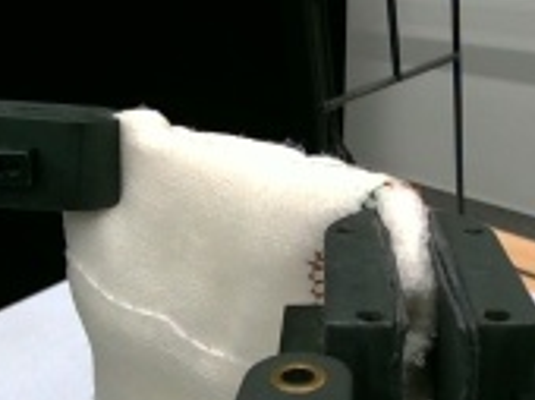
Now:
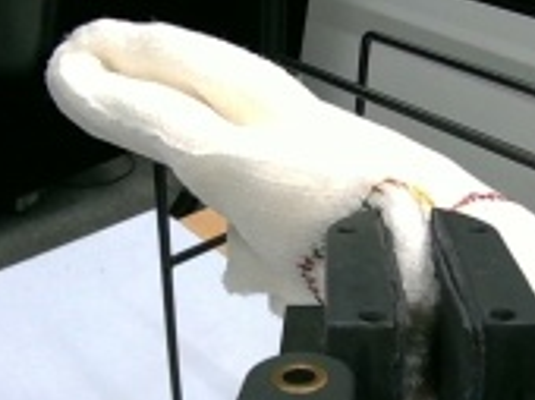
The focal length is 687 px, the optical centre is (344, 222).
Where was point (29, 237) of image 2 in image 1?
hidden
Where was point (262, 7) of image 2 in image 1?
[308, 45]
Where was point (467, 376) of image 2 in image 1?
on the gripper
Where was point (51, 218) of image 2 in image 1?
hidden
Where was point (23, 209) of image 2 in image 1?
hidden
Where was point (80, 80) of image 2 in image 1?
moved
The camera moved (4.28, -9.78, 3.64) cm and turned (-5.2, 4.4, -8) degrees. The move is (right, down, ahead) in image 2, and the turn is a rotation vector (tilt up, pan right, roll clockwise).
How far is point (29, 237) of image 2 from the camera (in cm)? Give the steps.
In image 1: hidden, so can't triangulate
Depth ≈ 168.4 cm
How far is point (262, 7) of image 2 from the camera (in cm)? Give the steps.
In image 1: (308, 45)
Lens distortion: small
Corrected for the turn = (308, 45) rotated by (5.2, -4.4, 8) degrees = (284, -32)
Disparity in y = -32 - 7 = -39 px
Pixels from centre = -32 - 222 = -254 px
Depth = (focal length * move down - pixels from centre * move ahead) / disparity = (687 * (-9.78) - (-254) * 3.64) / (-39) = (-6718.86 - (-924.56)) / (-39) = -5794.3 / (-39) = 148.6 cm
